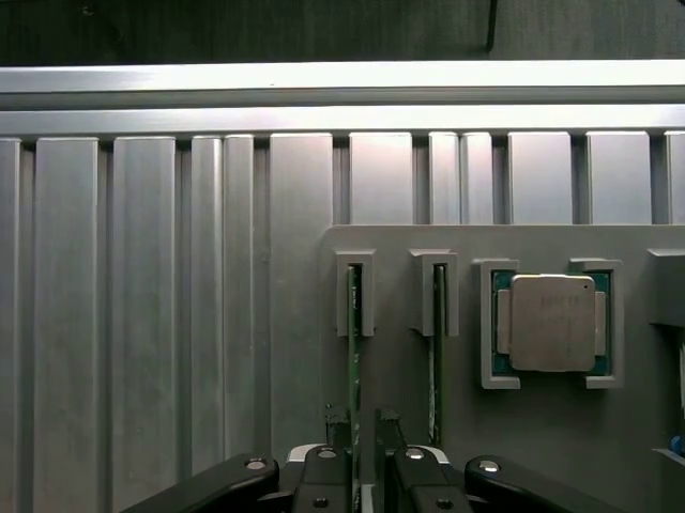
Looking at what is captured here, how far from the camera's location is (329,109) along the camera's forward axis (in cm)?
21.2

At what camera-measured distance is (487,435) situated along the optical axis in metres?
0.20

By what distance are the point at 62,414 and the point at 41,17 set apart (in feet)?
4.20

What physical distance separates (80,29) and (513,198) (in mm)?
1274

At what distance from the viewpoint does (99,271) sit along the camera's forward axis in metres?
0.21

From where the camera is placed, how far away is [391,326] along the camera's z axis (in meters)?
0.20

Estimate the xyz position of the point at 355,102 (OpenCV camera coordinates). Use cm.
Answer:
(0.7, -8.1, 21.3)

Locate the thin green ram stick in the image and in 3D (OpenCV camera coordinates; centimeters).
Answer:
(353, 354), at (0.5, 4.0, 17.9)

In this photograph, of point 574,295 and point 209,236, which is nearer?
point 574,295

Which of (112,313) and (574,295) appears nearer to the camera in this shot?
(574,295)

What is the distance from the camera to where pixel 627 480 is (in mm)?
199

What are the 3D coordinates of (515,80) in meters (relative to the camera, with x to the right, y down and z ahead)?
(0.088, -0.092, 0.212)

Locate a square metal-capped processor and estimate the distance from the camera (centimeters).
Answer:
[550,322], 18.6 centimeters

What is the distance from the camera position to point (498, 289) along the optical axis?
19.0 centimetres

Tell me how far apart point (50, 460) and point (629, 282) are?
11.69 inches

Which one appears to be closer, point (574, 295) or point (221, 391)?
point (574, 295)

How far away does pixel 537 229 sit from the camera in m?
0.20

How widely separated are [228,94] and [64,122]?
8.4cm

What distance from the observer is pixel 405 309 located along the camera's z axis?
0.20 m
